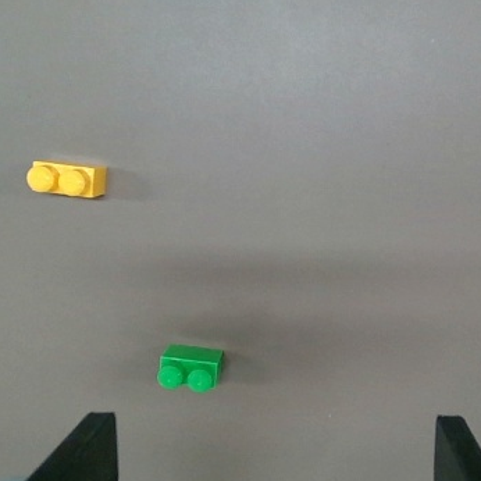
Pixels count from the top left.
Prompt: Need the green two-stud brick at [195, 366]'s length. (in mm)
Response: Approximately 66mm

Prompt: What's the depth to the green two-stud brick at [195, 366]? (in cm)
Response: Approximately 58.8cm

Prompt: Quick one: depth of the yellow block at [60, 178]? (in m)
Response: Approximately 0.543m

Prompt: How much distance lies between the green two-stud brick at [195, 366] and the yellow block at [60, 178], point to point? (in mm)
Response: Approximately 242mm

